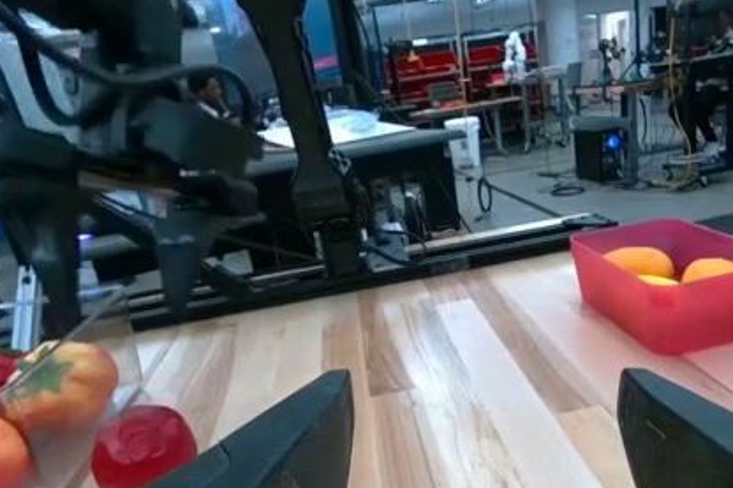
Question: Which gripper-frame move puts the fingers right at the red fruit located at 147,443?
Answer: Left by 0.202 metres, down by 0.162 metres, forward by 0.223 metres

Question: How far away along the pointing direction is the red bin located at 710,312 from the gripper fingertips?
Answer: 0.341 metres

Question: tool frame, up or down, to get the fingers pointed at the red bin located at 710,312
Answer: Down

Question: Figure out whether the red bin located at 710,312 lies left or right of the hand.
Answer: Right

